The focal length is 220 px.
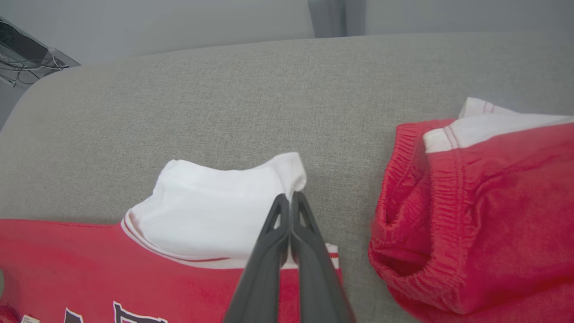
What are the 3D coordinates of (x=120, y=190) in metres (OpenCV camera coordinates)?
(-0.187, 0.035, 0.244)

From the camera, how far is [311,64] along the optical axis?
247mm

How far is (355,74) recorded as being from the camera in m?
0.226

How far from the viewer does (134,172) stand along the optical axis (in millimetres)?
248

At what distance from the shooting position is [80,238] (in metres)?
0.207

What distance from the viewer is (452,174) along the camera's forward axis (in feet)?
0.416

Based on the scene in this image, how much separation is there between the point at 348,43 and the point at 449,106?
0.422 feet

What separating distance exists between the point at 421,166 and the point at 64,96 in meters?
0.542

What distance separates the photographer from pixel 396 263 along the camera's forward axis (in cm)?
13.7

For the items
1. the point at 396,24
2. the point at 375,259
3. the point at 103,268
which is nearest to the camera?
the point at 375,259

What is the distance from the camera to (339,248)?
16.6 centimetres

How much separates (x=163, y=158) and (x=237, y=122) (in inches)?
3.64

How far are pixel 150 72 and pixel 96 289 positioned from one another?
0.281 metres

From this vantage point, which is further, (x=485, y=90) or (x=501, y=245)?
(x=485, y=90)

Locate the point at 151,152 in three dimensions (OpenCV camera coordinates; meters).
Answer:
(-0.156, -0.008, 0.252)

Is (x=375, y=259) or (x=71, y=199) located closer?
(x=375, y=259)

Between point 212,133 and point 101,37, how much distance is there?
29.85 inches

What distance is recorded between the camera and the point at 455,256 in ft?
0.366

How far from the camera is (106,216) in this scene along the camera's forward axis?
23.8 cm

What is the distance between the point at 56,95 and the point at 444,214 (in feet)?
1.956

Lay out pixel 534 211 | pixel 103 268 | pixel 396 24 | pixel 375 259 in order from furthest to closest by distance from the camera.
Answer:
pixel 396 24, pixel 103 268, pixel 375 259, pixel 534 211

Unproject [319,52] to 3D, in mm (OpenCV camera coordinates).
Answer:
(38, -123, 254)
